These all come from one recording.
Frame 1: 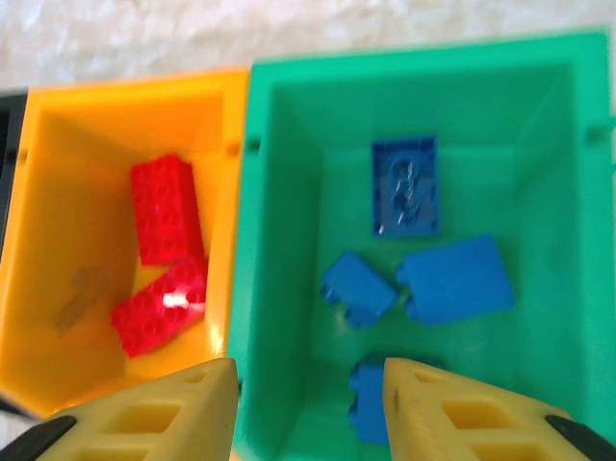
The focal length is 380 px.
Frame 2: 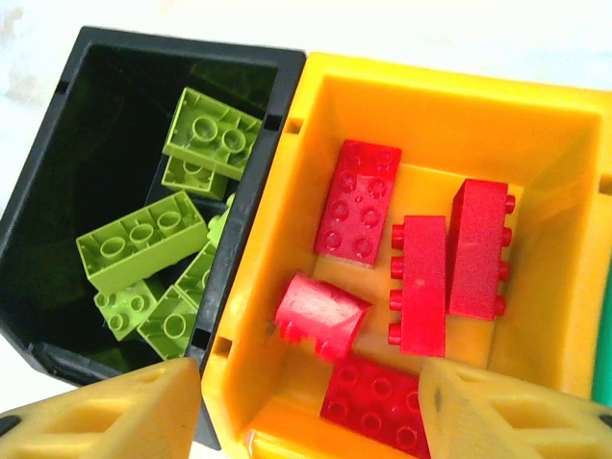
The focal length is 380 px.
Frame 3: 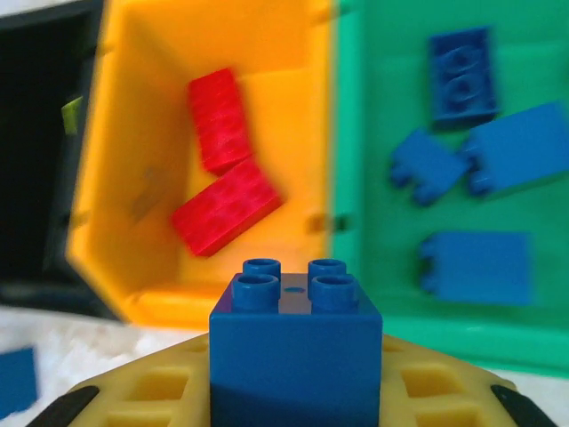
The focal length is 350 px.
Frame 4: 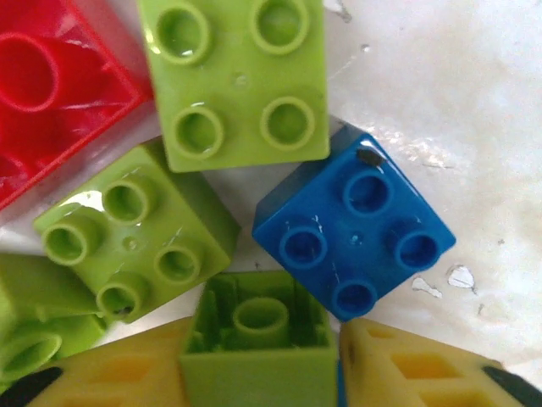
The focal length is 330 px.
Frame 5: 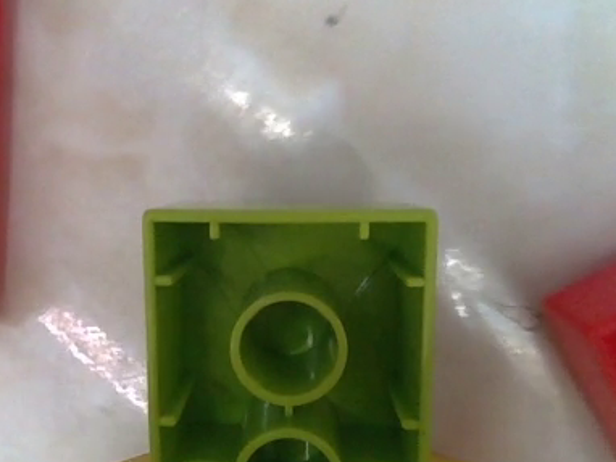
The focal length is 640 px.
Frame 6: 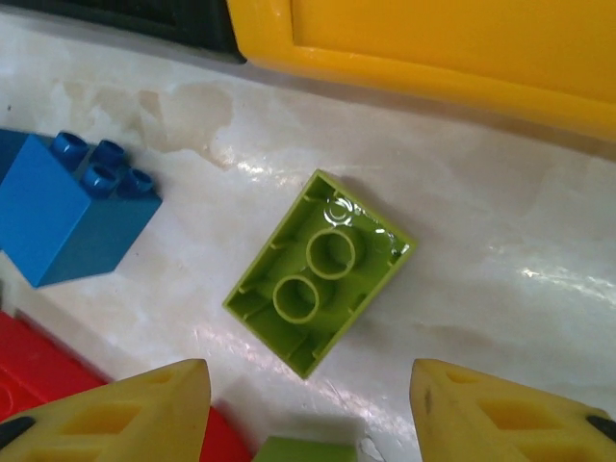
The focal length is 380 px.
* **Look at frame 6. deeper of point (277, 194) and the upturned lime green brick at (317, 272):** Point (277, 194).
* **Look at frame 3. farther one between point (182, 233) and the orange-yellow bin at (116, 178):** Point (182, 233).
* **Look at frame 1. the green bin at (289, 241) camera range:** 16.5 centimetres.
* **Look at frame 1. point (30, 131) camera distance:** 18.0 centimetres.
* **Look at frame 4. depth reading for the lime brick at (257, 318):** 8.4 centimetres.
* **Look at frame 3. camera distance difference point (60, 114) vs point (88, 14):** 8.9 centimetres.
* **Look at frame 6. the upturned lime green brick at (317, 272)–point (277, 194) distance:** 3.7 centimetres.
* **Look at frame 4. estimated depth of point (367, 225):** 6.9 centimetres.
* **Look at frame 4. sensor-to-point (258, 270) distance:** 9.4 centimetres.
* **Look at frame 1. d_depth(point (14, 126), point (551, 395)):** 5.7 centimetres.
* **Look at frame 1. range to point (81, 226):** 20.4 centimetres.
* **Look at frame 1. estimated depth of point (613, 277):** 10.5 centimetres.
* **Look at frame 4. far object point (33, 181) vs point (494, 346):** Point (494, 346).
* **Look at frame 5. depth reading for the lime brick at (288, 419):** 7.5 centimetres.
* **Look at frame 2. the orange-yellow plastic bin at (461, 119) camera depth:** 15.4 centimetres.
